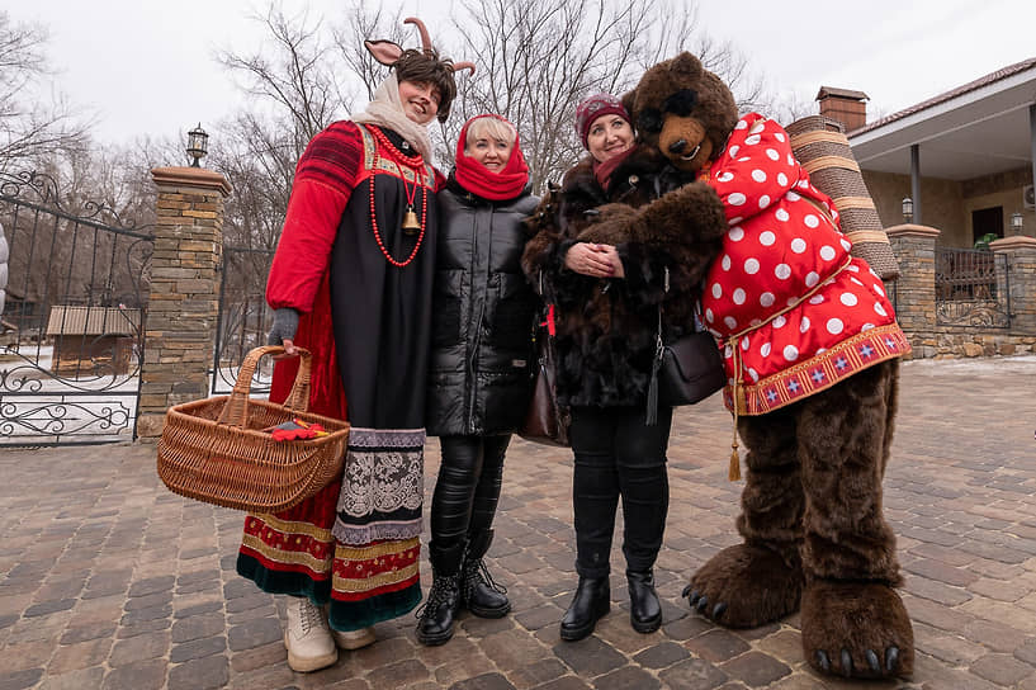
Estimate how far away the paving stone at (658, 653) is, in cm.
192.8
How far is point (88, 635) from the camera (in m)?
2.186
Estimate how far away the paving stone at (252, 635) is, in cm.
215.0
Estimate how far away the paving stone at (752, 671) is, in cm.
183.2
